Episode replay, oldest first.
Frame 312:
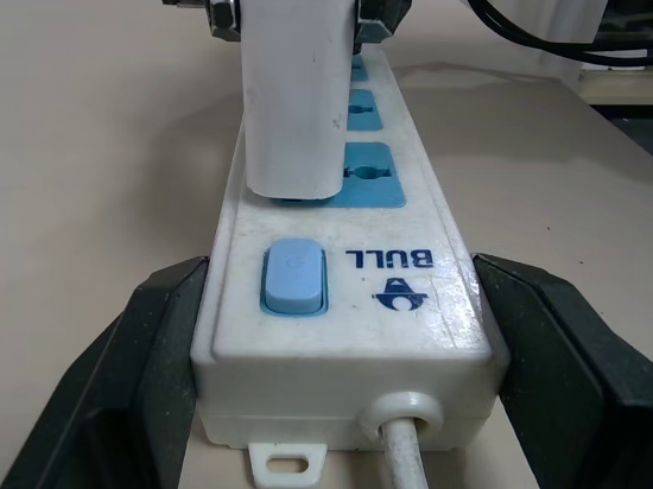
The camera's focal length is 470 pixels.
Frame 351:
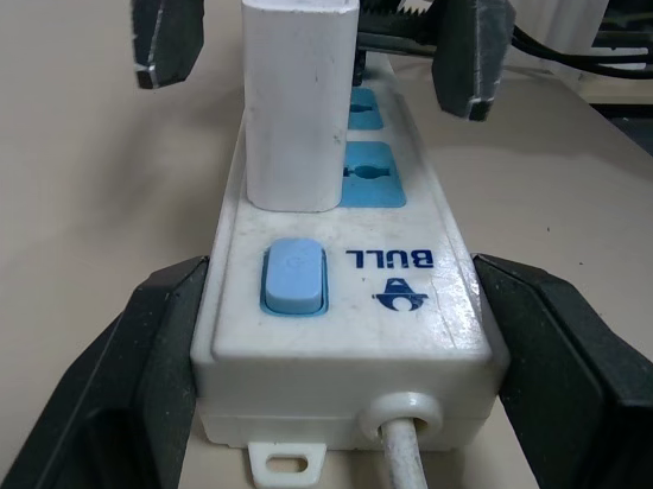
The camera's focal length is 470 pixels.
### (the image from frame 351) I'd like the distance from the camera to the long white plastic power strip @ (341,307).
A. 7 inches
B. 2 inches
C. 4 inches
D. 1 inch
C.

